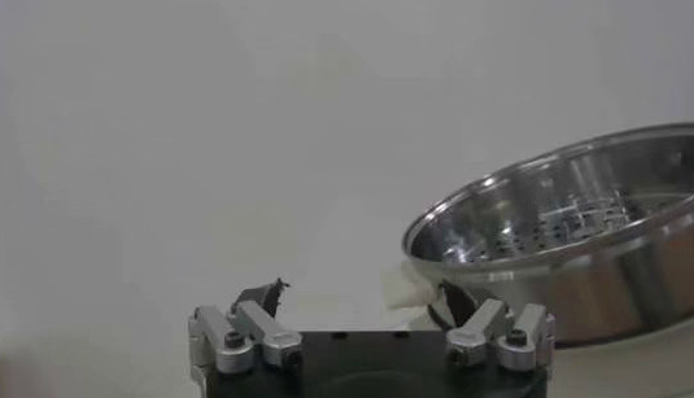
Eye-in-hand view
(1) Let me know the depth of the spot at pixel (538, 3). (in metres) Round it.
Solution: 0.69 m
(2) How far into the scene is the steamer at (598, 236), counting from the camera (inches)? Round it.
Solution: 10 in
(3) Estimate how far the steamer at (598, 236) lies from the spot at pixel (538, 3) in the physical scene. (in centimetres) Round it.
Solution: 57 cm
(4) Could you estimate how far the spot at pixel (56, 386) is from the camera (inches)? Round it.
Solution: 26 in
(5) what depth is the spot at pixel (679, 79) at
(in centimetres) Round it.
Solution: 75 cm
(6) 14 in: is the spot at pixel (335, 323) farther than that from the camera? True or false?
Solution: True
